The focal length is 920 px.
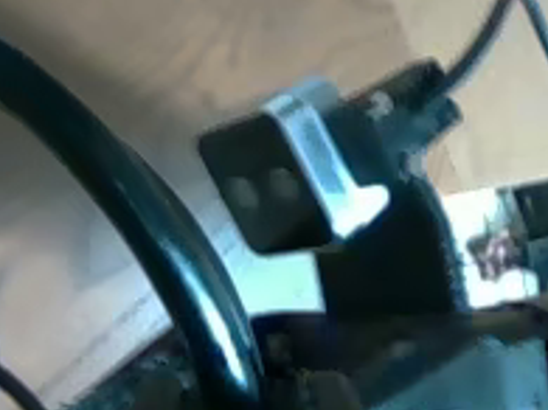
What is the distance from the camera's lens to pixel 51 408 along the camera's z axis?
439 millimetres

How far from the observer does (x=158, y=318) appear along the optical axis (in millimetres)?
523

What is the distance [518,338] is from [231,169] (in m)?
0.084

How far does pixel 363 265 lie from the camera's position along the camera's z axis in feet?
0.820

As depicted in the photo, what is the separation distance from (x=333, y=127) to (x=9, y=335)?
24.7 cm

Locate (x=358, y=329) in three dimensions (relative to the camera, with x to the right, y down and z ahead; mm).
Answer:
(21, 30, 232)

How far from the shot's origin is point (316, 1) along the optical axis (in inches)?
30.90

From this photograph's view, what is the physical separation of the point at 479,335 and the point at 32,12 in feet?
1.136

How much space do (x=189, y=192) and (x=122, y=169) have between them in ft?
1.582

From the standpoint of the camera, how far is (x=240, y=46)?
2.152 feet

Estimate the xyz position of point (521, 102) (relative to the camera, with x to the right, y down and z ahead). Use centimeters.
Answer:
(26.2, -11.1, 97.1)

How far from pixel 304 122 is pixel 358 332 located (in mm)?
53

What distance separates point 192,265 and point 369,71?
792 mm

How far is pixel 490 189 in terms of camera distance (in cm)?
107.8

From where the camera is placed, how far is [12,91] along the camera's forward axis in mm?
87

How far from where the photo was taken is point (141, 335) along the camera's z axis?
506mm

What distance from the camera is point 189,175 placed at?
0.570 meters

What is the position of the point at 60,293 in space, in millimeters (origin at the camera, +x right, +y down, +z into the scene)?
(-106, 43, 457)
